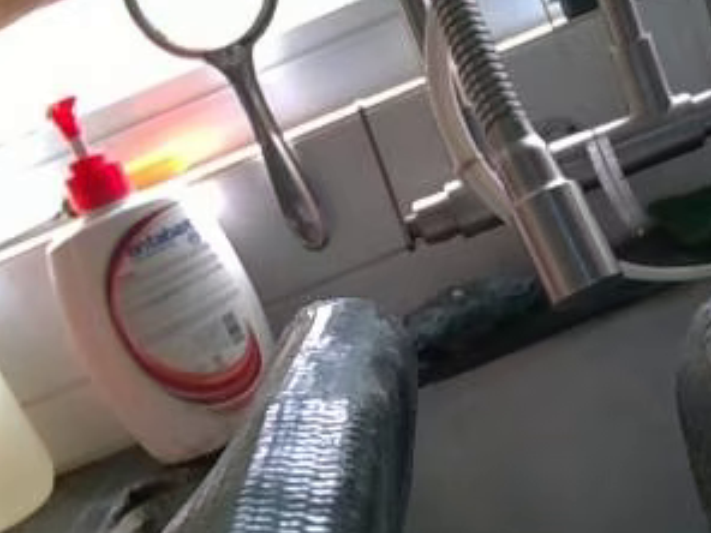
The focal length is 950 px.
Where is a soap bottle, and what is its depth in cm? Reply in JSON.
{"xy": [157, 296], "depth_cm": 46.2}
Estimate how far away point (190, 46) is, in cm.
49.7
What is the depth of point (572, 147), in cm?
46.7
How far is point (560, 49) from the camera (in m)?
0.503
